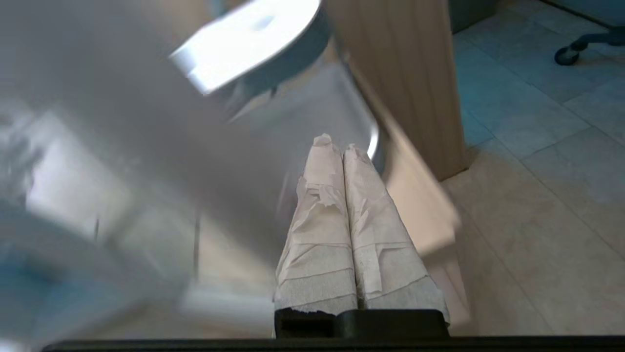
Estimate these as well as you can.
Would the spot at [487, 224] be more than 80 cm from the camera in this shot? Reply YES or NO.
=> YES
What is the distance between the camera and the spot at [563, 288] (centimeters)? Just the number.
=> 106.7
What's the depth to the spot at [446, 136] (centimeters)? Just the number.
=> 130.4
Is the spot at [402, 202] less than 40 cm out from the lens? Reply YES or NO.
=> NO
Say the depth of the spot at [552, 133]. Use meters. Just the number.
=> 1.331
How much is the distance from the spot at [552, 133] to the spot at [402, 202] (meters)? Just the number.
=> 1.217
